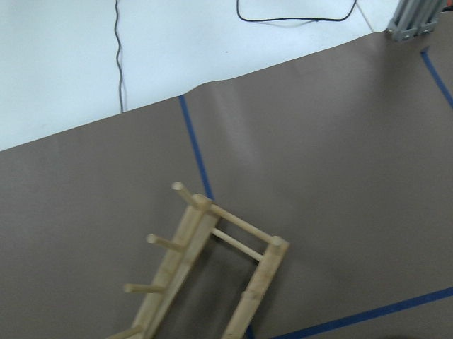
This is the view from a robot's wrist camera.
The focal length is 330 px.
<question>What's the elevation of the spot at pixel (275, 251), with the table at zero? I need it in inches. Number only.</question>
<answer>2.7</answer>
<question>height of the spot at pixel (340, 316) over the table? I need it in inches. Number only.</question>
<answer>0.0</answer>
